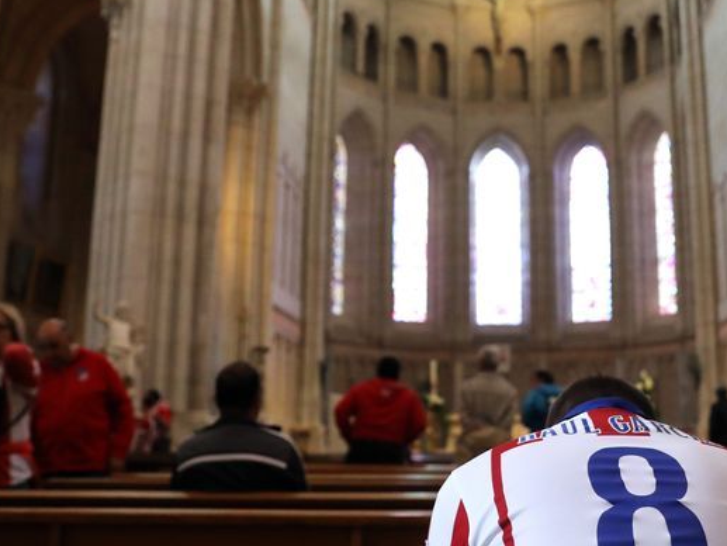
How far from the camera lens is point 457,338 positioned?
1143 inches

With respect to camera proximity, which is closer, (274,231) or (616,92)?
(274,231)

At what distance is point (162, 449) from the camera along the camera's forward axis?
42.0 feet

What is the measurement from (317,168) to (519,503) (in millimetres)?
23280

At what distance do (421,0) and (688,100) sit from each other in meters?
10.2

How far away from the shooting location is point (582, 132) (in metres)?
29.7

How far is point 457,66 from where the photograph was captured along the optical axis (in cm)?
3060

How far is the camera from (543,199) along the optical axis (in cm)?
2971

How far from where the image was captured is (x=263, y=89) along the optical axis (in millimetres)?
19760

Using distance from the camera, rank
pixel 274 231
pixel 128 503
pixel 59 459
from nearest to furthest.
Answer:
pixel 128 503
pixel 59 459
pixel 274 231

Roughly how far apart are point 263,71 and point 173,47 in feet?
18.0

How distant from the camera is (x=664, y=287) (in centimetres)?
2748

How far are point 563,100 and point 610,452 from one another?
29.5 meters

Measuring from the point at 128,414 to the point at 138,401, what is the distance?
25.8ft

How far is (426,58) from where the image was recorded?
30.6 metres

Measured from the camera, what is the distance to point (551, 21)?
99.9 feet

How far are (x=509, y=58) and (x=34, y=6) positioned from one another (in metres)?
15.4

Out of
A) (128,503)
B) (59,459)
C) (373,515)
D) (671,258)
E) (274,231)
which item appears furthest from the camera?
(671,258)

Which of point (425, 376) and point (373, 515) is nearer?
point (373, 515)

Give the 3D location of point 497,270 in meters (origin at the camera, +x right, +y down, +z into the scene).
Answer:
(4.40, -0.07, 29.93)

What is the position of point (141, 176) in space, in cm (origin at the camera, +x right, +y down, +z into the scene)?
(-327, -144, 1431)

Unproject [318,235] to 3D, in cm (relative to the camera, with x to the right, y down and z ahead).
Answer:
(-113, -97, 2448)

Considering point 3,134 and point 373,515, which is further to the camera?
point 3,134
